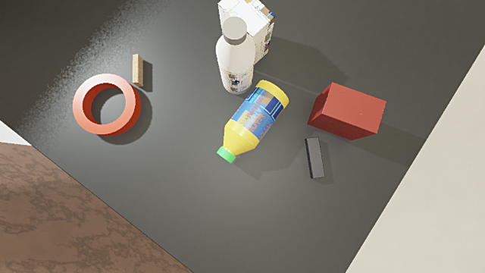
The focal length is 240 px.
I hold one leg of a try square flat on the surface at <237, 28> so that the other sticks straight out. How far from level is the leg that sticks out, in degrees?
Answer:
About 90 degrees.
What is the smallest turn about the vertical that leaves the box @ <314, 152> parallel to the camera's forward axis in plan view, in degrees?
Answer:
About 7 degrees.
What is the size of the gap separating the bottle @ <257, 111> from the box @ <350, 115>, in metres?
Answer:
About 0.047m.
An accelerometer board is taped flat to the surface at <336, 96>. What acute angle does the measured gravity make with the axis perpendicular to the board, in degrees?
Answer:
About 0 degrees.
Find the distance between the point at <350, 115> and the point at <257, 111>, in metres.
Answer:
About 0.139m.
